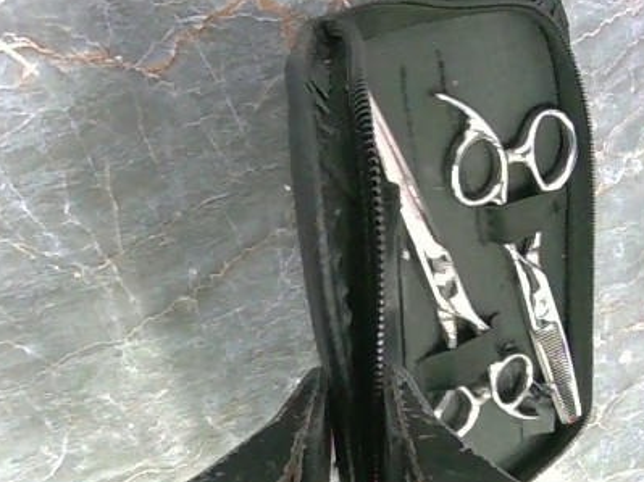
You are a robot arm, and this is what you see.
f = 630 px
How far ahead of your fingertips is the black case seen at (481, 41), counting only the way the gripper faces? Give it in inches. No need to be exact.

5 inches

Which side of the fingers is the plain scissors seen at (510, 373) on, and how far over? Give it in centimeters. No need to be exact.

right: 6 centimeters

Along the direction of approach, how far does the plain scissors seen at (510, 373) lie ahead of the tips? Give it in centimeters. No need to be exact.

7 centimeters

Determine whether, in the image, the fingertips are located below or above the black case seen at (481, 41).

below

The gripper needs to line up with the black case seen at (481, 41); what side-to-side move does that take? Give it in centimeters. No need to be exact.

right: 4 centimeters

